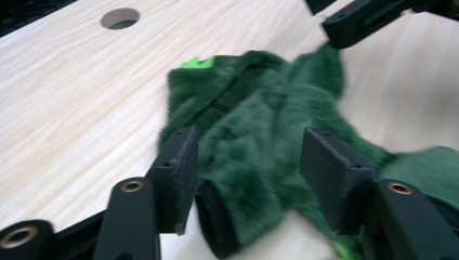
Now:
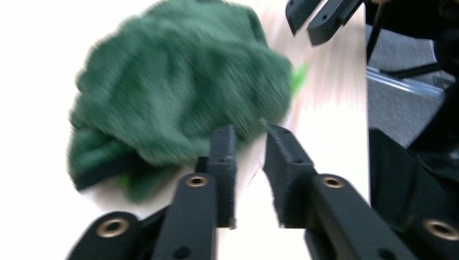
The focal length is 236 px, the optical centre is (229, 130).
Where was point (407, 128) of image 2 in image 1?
out of view
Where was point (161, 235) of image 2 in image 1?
on the gripper
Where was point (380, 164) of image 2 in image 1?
out of view
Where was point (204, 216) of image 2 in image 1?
on the gripper
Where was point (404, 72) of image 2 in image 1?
out of view
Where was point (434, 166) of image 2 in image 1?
out of view
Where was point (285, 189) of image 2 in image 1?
on the gripper
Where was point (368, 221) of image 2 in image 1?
on the gripper
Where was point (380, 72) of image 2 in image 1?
out of view
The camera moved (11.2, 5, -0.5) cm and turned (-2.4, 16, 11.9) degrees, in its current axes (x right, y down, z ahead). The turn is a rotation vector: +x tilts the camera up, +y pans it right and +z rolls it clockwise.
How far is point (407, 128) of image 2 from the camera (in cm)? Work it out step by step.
In image 1: out of view, so can't triangulate
Depth ≈ 122.2 cm
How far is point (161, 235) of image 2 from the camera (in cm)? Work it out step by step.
In image 1: it moves with the camera, so can't triangulate
Depth ≈ 5.2 cm
